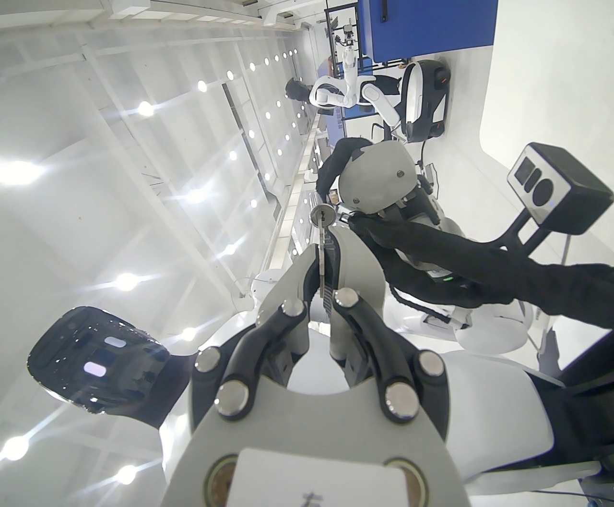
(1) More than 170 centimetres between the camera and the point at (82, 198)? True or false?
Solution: True
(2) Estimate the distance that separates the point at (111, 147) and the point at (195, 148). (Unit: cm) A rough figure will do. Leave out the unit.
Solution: 149
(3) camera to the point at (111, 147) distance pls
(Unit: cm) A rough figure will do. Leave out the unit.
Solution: 293
